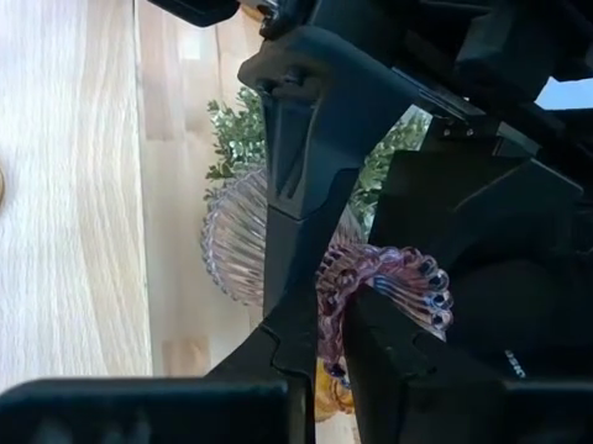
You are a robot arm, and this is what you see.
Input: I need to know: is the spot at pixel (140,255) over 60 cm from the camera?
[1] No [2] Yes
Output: [1]
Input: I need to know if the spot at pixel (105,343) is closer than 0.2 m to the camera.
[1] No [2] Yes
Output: [1]
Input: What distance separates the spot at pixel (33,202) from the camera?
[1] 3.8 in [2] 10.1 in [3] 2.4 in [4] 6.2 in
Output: [2]
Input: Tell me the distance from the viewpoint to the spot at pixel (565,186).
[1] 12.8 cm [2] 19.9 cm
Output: [1]
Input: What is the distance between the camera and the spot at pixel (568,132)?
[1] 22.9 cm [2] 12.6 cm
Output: [2]
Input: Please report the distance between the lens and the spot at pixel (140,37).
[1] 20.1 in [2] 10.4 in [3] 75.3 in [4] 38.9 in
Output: [1]
